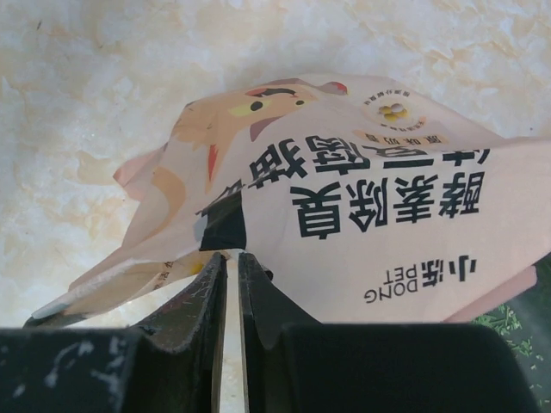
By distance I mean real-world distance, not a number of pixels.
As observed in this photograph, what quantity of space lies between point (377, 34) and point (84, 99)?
0.28m

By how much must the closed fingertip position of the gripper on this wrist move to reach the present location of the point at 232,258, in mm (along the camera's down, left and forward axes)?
(0, 1, 1)

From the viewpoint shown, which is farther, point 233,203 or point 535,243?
point 535,243

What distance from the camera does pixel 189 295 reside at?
97 millimetres

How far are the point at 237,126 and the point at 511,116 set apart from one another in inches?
12.58

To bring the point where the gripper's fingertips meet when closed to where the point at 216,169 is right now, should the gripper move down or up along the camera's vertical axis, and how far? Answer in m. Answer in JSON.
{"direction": "up", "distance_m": 0.040}

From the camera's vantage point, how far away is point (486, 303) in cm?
20.7

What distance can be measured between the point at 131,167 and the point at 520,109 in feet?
1.26

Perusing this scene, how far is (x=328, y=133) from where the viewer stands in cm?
18.0

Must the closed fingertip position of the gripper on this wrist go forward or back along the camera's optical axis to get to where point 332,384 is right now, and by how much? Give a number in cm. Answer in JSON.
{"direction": "back", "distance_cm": 11.4}

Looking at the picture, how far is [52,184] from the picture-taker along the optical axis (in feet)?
1.04

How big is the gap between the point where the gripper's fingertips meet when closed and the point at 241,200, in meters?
0.03

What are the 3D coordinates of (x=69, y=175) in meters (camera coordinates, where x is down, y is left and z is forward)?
(-0.028, 0.185, 0.318)

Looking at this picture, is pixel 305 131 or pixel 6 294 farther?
pixel 6 294

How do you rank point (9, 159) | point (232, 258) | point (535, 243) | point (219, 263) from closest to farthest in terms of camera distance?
1. point (219, 263)
2. point (232, 258)
3. point (535, 243)
4. point (9, 159)

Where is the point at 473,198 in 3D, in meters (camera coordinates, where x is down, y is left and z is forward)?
(-0.004, -0.094, 0.184)

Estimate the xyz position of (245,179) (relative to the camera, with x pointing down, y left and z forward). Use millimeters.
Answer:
(-12, 14, 169)

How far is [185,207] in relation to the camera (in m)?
0.20

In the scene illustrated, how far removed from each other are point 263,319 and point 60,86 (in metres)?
0.33

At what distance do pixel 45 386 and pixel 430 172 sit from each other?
17.3cm

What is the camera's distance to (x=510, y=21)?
0.38 metres

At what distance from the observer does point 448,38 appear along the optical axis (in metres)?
0.37

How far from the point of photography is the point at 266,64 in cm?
34.5

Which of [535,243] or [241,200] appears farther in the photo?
[535,243]

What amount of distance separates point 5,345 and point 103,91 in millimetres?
339

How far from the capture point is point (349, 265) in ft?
0.55

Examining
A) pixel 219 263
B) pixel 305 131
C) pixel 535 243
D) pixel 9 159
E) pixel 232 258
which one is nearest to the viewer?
pixel 219 263
